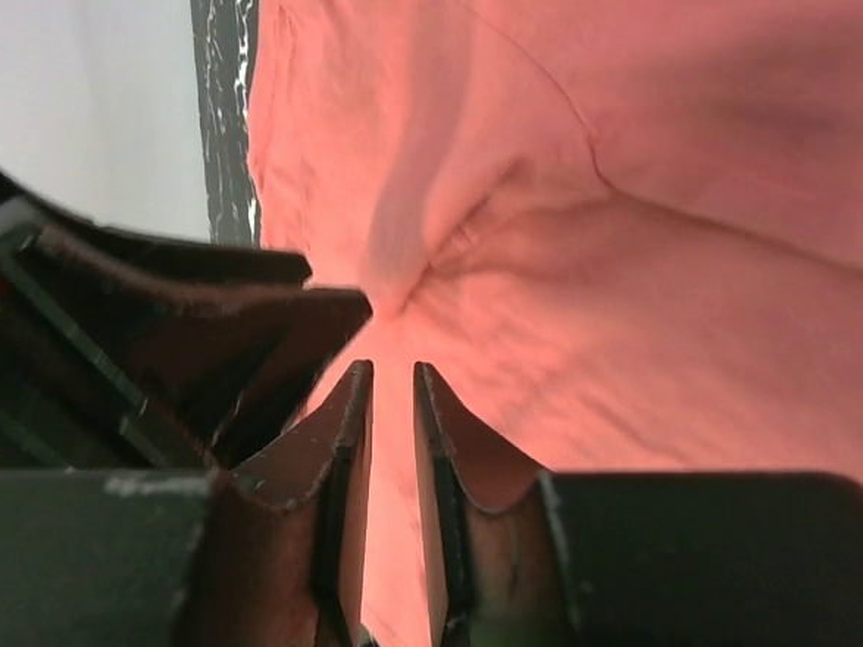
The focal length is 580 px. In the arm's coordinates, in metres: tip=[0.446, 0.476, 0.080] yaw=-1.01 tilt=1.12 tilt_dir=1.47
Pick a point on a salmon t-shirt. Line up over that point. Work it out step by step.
Salmon t-shirt: at (577, 158)
Spot straight below the gripper: (564, 331)
Offset right in the picture ≈ 0.003 m
Offset up in the picture ≈ 0.052 m
Picture right, in the arm's axes = (cos(yaw), sin(yaw)) = (cos(-1.01), sin(-1.01)) = (0.532, -0.847)
Picture up, in the arm's axes = (-sin(yaw), cos(yaw)) = (0.847, 0.532)
Move = offset right * picture right + offset up * picture up = 0.003 * (0.532, -0.847) + 0.052 * (0.847, 0.532) = (0.046, 0.025) m
Goal = tip + move = (0.446, 0.476) + (0.046, 0.025) = (0.492, 0.501) m
Distance to move = sqrt(0.046^2 + 0.025^2) = 0.052 m
Lined up to begin with (within 0.02 m)? 0.052 >= 0.02, so no
